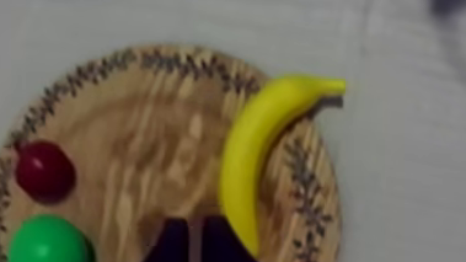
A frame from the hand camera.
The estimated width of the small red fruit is 59 mm.
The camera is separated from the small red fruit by 400 mm.
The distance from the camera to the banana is 361 mm.
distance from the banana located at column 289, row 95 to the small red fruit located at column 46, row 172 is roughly 214 mm
